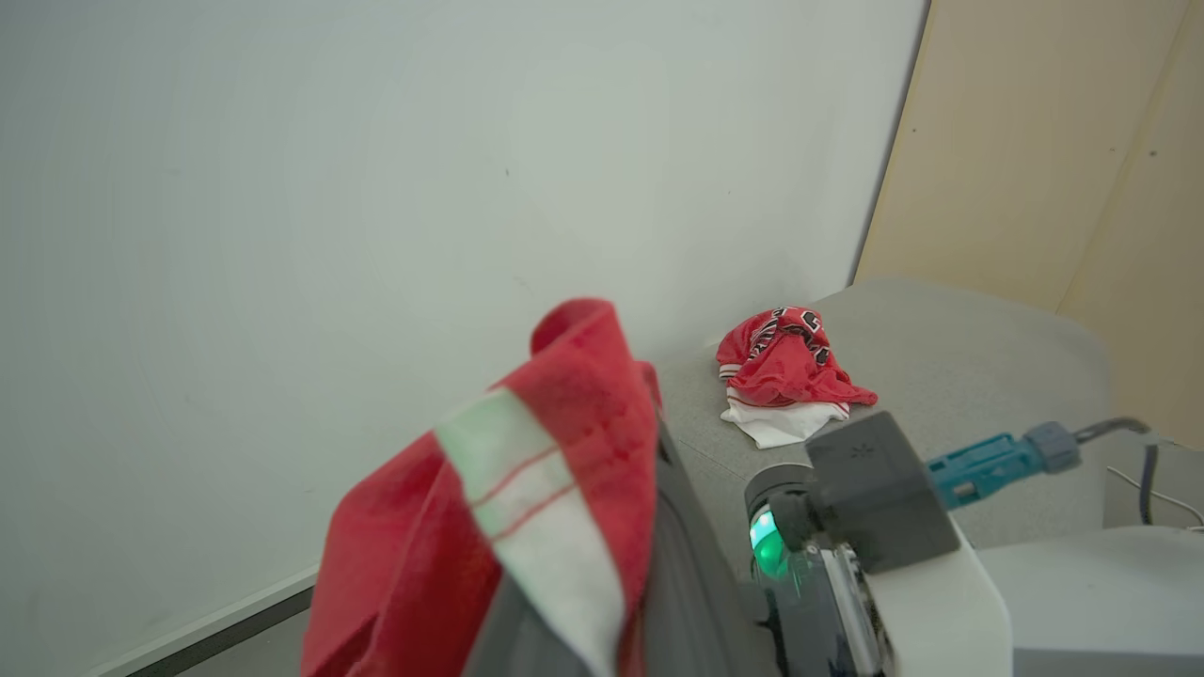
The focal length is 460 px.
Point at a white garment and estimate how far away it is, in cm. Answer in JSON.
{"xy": [776, 428], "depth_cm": 54.0}
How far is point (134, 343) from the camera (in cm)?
43.9
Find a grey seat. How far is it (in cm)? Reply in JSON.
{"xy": [958, 347], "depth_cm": 70.9}
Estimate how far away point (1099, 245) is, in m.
1.017
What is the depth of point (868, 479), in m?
0.131
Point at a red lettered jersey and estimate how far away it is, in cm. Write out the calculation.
Position in the image: (785, 361)
Opposite edges: (726, 406), (831, 350)
Size in pixels = sqrt((831 - 726)**2 + (406 - 350)**2) = 119 px
Actual size ~ 14.5 cm
Depth = focal length * actual size / size in pixels = 460 * 14.5 / 119 = 56.1 cm
